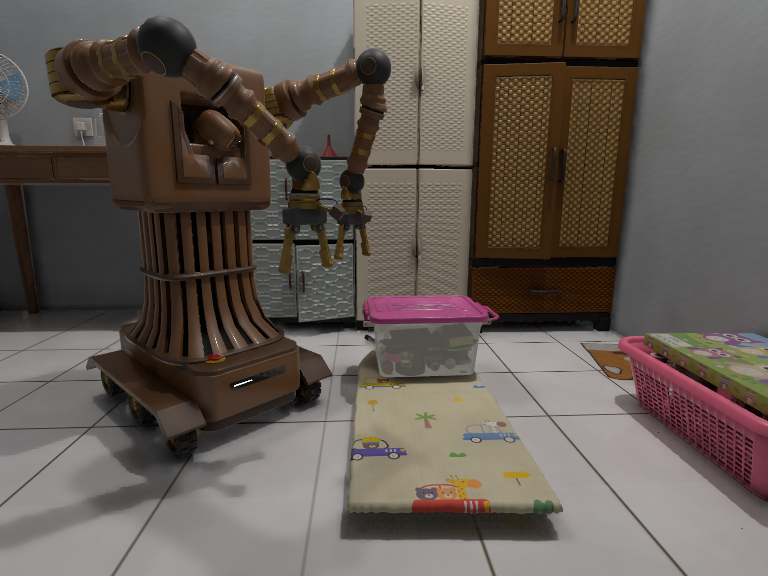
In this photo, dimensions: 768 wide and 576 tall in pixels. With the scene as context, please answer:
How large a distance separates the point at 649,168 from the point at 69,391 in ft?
7.011

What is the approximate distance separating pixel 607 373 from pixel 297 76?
73.10 inches

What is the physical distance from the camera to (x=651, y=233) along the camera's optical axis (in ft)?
5.478

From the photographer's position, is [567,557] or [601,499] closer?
[567,557]

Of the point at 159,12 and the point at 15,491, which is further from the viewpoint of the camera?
the point at 159,12

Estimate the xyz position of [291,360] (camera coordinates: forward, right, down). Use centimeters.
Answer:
(115.3, -24.2, 19.0)

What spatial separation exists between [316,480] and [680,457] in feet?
2.700

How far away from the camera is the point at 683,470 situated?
95.9 centimetres

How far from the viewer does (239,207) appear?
1.143 m

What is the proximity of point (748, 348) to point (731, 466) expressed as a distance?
0.327m

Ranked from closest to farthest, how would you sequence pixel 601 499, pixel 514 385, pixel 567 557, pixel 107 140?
pixel 567 557 → pixel 601 499 → pixel 107 140 → pixel 514 385

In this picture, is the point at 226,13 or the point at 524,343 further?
the point at 226,13

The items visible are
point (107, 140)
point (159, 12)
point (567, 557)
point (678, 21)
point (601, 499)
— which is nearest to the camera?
point (567, 557)

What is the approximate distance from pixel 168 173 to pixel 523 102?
131.8 cm

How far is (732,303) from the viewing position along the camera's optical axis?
4.294 feet

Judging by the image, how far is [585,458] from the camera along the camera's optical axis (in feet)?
3.288

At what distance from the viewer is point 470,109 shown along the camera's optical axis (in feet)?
5.765

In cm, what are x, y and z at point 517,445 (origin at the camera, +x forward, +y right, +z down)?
(94.5, 28.6, 33.7)

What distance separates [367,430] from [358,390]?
8.39 inches

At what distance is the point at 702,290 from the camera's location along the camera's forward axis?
1.423 metres

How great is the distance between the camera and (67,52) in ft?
2.752

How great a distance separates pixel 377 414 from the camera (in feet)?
3.532

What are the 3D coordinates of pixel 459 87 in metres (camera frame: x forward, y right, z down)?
(1.729, 0.296, -0.786)
